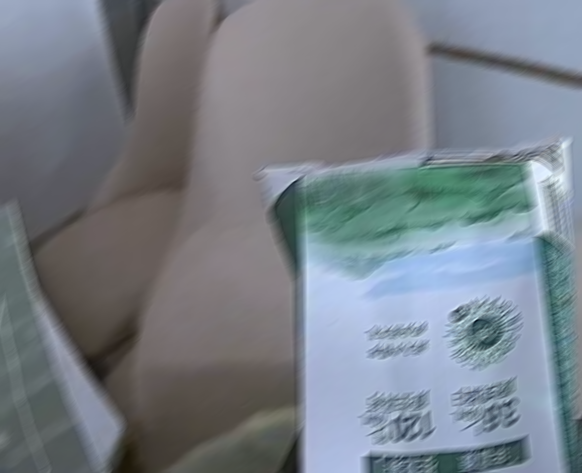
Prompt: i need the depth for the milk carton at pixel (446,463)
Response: 3.4 inches

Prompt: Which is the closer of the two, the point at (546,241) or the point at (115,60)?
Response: the point at (546,241)

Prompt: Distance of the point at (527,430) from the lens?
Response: 3.3 inches

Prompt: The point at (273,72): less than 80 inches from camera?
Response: yes

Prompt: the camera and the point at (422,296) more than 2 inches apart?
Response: yes

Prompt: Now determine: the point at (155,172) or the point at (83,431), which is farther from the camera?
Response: the point at (155,172)

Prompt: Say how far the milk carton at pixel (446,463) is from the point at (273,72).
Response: 30.9 inches

